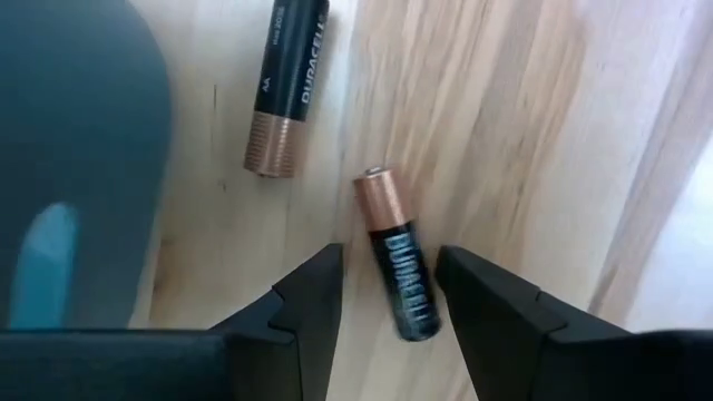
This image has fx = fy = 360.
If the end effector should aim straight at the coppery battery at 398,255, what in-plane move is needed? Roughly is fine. Right: 0 cm / up: 1 cm.
